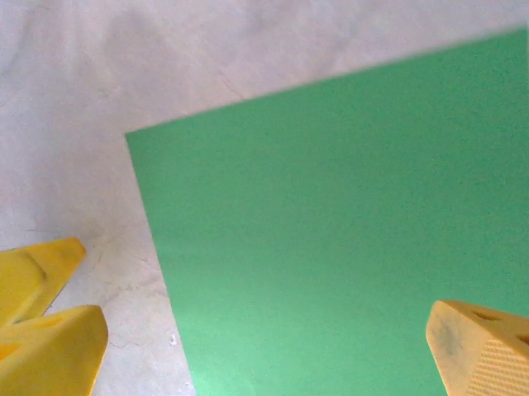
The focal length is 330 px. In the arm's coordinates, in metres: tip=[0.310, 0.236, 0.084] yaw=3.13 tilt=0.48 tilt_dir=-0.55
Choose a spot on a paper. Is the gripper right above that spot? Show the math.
Paper: pixel (318, 210)
Spot straight below the gripper: (327, 239)
Gap right in the image: about -0.005 m
Gap up in the image: about 0.015 m
Image right, in the arm's axes = (cos(yaw), sin(yaw)) = (cos(3.13), sin(3.13)) = (-1.000, 0.012)
Image up, in the arm's axes = (-sin(yaw), cos(yaw)) = (-0.012, -1.000)
Move = gap right * image right + gap up * image up = -0.005 * (-1.000, 0.012) + 0.015 * (-0.012, -1.000) = (0.005, -0.015) m
Target = tip + move = (0.310, 0.236) + (0.005, -0.015) = (0.315, 0.221) m
Distance to move = sqrt(0.005^2 + (-0.015)^2) = 0.016 m
Lined up (within 0.02 m)? 0.016 < 0.02, so yes
